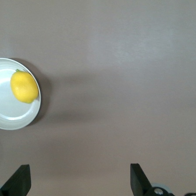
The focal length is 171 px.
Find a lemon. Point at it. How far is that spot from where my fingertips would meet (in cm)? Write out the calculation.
Where the fingertips would meet: pixel (80, 166), depth: about 16.4 cm
Lemon: pixel (24, 86), depth: about 39.7 cm
Forward = object depth - fingertip depth = 39.7 - 16.4 = 23.3 cm
Right of the fingertips: about -14.7 cm
Down from the fingertips: about -10.2 cm
Straight-line distance = sqrt(forward^2 + right^2 + down^2) = sqrt(23.3^2 + (-14.7)^2 + (-10.2)^2) = 29.4 cm
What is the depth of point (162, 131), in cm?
47.0
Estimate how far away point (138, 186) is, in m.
0.122
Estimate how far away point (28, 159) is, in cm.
51.9
